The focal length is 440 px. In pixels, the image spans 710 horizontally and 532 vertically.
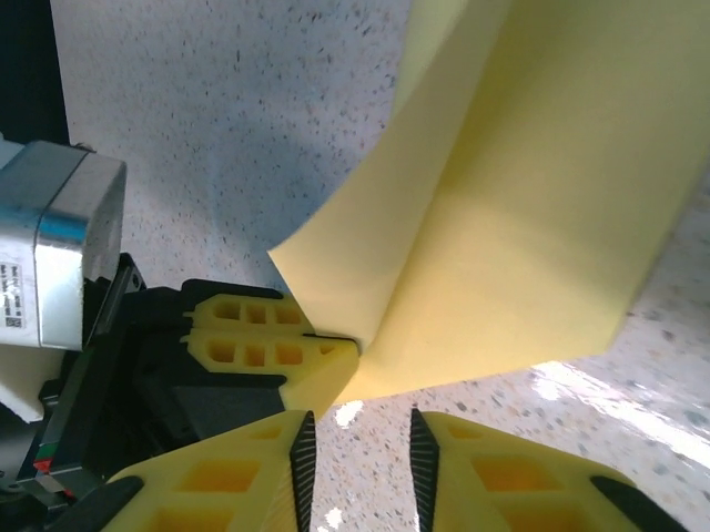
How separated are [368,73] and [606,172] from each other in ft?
0.299

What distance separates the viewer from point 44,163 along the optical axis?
110mm

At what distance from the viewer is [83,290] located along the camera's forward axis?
0.111 m

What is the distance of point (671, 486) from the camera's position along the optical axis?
0.370 feet

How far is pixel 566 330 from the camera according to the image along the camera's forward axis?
0.125 m

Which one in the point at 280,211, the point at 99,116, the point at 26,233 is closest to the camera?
the point at 26,233

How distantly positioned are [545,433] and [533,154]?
86 millimetres

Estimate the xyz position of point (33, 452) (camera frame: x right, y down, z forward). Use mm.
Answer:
(-91, 52, 121)

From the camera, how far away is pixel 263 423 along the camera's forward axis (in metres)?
0.082

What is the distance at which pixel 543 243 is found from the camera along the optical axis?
0.411 ft

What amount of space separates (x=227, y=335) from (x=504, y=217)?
102 mm

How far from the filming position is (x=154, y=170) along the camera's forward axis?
33.3cm

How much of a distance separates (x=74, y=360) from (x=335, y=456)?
135 mm

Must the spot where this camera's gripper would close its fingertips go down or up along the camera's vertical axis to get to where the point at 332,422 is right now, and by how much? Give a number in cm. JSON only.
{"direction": "down", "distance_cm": 4.4}

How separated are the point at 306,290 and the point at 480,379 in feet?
0.222

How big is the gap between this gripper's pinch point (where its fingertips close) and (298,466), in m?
0.020

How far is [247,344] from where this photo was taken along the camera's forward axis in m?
0.154

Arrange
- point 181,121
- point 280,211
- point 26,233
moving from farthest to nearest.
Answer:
point 181,121
point 280,211
point 26,233

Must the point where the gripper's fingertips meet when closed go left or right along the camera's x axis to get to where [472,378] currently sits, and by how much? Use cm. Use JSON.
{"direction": "right", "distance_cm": 3.9}

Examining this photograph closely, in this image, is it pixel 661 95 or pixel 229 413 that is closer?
pixel 661 95

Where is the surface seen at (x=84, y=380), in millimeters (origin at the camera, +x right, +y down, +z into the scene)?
(-84, 34, 133)

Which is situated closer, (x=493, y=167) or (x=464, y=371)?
(x=493, y=167)

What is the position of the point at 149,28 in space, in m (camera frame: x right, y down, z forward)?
(-0.141, -0.165, 0.292)

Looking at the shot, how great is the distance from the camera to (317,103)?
183 millimetres

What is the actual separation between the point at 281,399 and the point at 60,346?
2.58 inches

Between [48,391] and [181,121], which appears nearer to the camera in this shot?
[48,391]

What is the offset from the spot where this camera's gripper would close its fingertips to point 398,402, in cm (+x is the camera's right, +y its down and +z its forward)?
(1.6, 2.1, 9.1)
